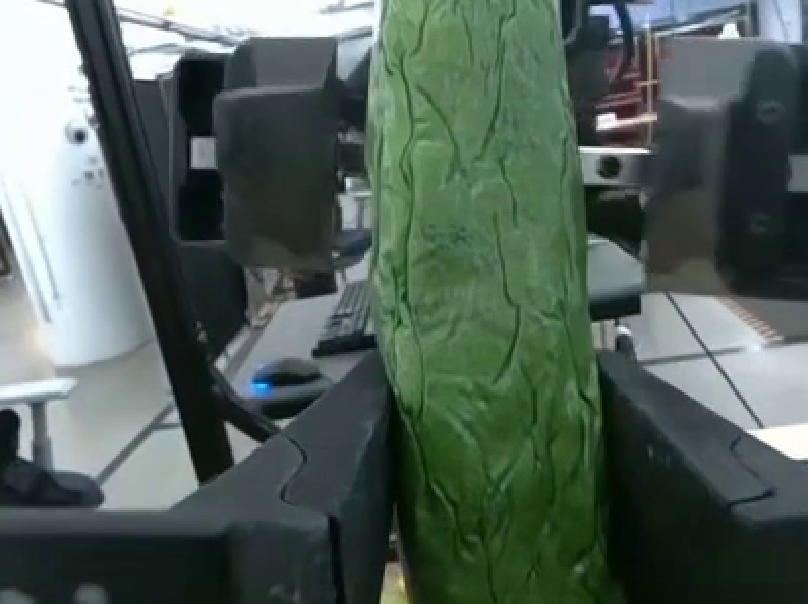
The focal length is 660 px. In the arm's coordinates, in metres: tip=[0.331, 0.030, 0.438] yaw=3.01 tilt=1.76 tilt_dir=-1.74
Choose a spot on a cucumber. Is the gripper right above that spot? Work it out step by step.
Cucumber: pixel (475, 169)
Spot straight below the gripper: (484, 382)
Gap right in the image ≈ 0.003 m
Gap up in the image ≈ -0.013 m (as if seen from straight overhead; perspective puts the point's pixel above the landing spot)
Image right, in the arm's axes = (cos(yaw), sin(yaw)) = (cos(3.01), sin(3.01)) = (-0.991, 0.131)
Image up, in the arm's axes = (-sin(yaw), cos(yaw)) = (-0.131, -0.991)
Move = gap right × image right + gap up × image up = 0.003 × (-0.991, 0.131) + (-0.013) × (-0.131, -0.991) = (-0.001, 0.013) m
New position = tip + move = (0.331, 0.030) + (-0.001, 0.013) = (0.330, 0.043) m
Length of the move = √((-0.001)² + 0.013²) = 0.013 m
Lined up (within 0.02 m)? 0.013 < 0.02, so yes
